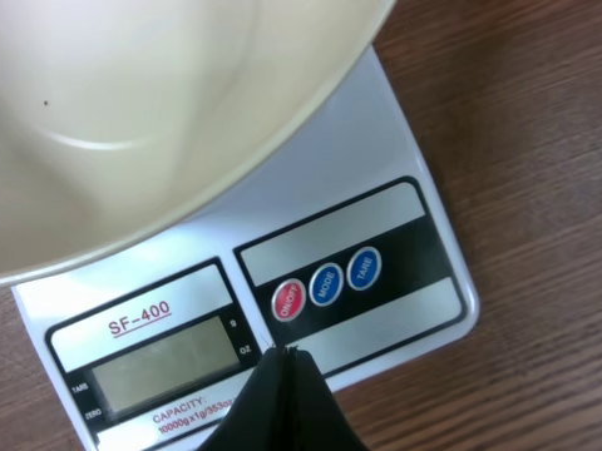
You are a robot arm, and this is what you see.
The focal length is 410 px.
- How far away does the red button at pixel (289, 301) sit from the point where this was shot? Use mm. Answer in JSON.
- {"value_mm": 142}
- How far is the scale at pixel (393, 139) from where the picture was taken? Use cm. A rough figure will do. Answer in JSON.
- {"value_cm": 14}
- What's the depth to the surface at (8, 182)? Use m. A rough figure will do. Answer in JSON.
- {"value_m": 0.11}
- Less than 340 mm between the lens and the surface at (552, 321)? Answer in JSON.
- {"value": true}
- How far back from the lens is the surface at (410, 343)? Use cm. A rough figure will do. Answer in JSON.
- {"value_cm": 14}
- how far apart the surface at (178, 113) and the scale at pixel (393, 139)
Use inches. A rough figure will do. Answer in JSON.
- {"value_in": 3}
